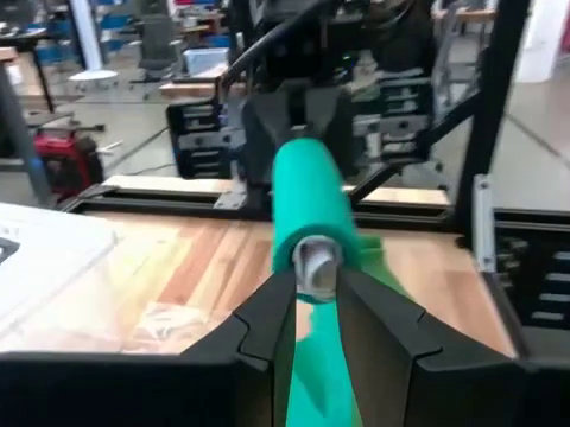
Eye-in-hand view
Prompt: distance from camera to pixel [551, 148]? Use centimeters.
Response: About 294.5 cm.

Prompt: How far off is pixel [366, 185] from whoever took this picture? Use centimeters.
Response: Maybe 65.8 cm.

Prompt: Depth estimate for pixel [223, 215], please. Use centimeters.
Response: Around 72.9 cm.

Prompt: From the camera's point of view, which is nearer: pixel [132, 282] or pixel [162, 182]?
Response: That would be pixel [132, 282].

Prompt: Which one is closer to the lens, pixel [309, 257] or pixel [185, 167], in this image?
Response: Pixel [309, 257] is nearer.

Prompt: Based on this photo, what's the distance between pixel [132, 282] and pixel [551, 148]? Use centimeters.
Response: I'd say 333.5 cm.

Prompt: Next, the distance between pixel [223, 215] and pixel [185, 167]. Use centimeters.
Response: Somewhere around 45.6 cm.

